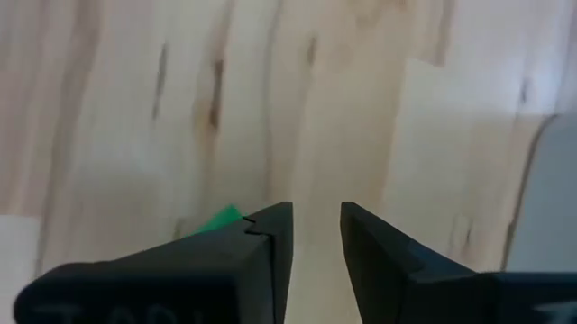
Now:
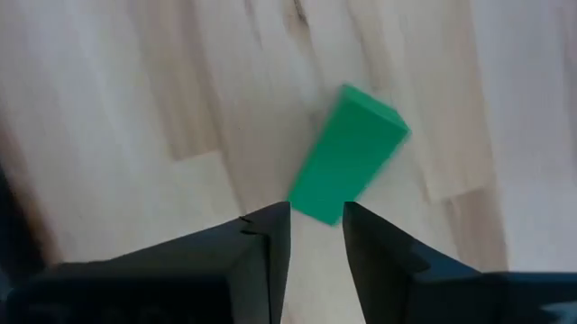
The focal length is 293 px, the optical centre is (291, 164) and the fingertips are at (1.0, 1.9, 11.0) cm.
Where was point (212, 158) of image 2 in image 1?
[27, 223]
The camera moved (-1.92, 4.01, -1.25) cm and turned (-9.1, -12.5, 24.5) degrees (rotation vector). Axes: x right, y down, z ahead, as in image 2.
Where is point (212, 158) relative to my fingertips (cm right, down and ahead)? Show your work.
Match in image 1: (27, 223)
Lens distortion: small
Corrected for the turn = (27, 223) rotated by (9.1, 12.5, -24.5) degrees = (160, 246)
Shift in y = 246 - 158 = 88 px
Pixels from centre = 246 - 164 = 82 px
Depth = (focal length * move down - pixels from centre * move ahead) / shift = (293 * 4.01 - 82 * (-1.25)) / 88 = (1174.93 - (-102.5)) / 88 = 1277.43 / 88 = 14.5 cm
Right of the camera = (x - centre x) * depth / focal length = (212 - 291) * 14.5 / 293 = -3.9 cm
Down from the camera = (y - centre y) * depth / focal length = (158 - 164) * 14.5 / 293 = -0.3 cm
Offset = (right, down, depth) - fingertips = (-3.9, -0.3, 14.5) - (1.0, 1.9, 11.0) = (-4.9, -2.2, 3.5) cm
Between the fingers? no
